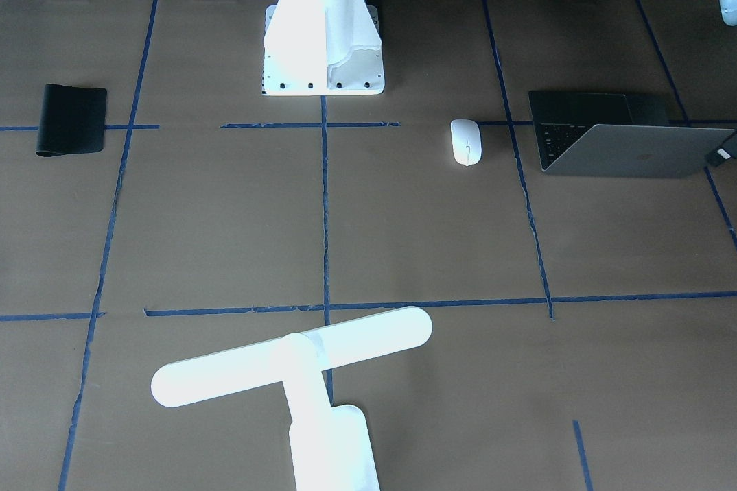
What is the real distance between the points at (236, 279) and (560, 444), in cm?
60.6
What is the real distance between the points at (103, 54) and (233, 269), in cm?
62.0
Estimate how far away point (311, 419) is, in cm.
42.9
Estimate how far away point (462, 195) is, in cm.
94.3
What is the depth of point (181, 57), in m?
1.063
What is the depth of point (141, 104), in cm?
99.9
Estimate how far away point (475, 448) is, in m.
0.750
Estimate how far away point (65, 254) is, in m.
0.853
